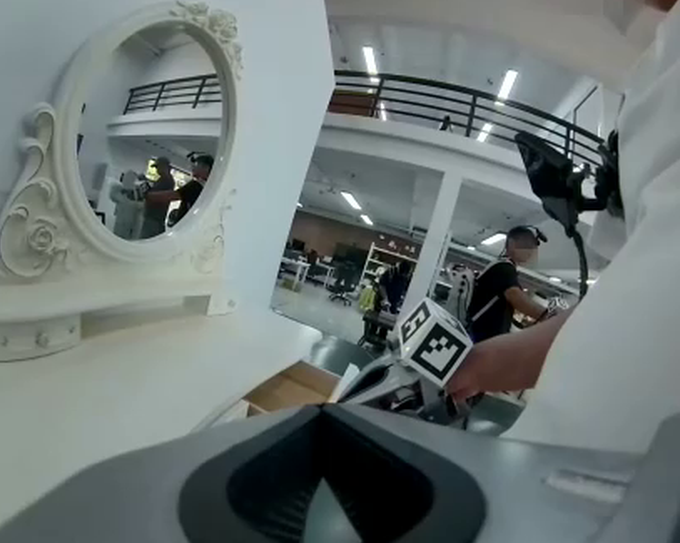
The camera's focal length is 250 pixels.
[request] which one closer to camera, the point at [174, 450] or the point at [488, 361]?
[reply] point at [174, 450]
[request] The point at [122, 468] is how far from the camera? (Unit: inches) Leave out the unit.
[reply] 1.7
[request] Out of the point at [361, 388] and the point at [172, 488], which one is the farther away?
[reply] point at [361, 388]
[request] does the camera sit more than 9 inches from the point at [385, 395]
True or false?
[reply] True.
[request] What's the as-the-crow-flies distance from the point at [488, 380] to the point at [488, 361]? (Unit: inches) Leave out the unit.
[reply] 1.0
